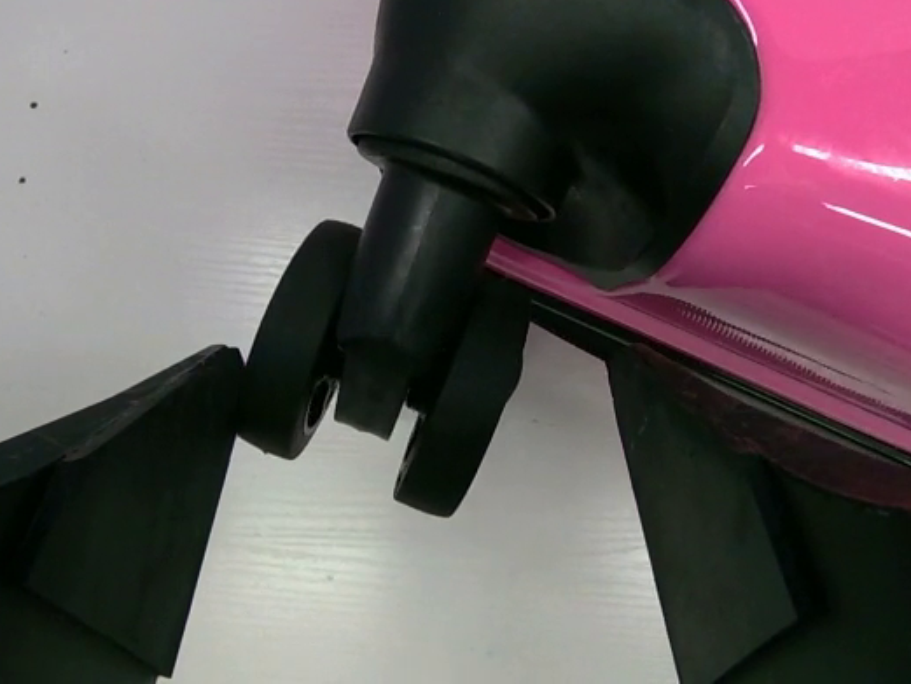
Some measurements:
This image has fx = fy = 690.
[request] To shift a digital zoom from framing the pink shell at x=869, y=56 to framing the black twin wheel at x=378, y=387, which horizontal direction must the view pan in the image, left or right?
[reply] left
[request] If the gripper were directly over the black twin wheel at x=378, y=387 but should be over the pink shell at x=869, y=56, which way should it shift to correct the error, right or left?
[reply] right
